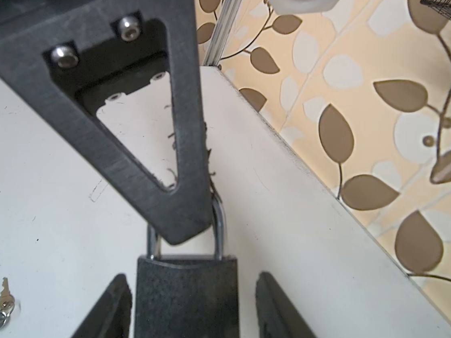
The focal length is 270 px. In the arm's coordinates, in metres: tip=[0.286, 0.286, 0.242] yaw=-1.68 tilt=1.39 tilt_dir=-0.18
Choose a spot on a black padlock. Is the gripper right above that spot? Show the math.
Black padlock: pixel (186, 312)
Where the gripper would land: (191, 288)
Offset right in the picture ≈ -0.005 m
Offset up in the picture ≈ -0.013 m
Picture right, in the arm's axes = (cos(yaw), sin(yaw)) = (cos(-1.68), sin(-1.68)) = (-0.109, -0.994)
Picture up, in the arm's axes = (-sin(yaw), cos(yaw)) = (0.994, -0.109)
Move = offset right × picture right + offset up × picture up = -0.005 × (-0.109, -0.994) + (-0.013) × (0.994, -0.109) = (-0.012, 0.006) m
Target = tip + move = (0.286, 0.286) + (-0.012, 0.006) = (0.274, 0.292) m
Distance to move = √((-0.012)² + 0.006²) = 0.013 m
Lined up (within 0.02 m)? 0.013 < 0.02, so yes
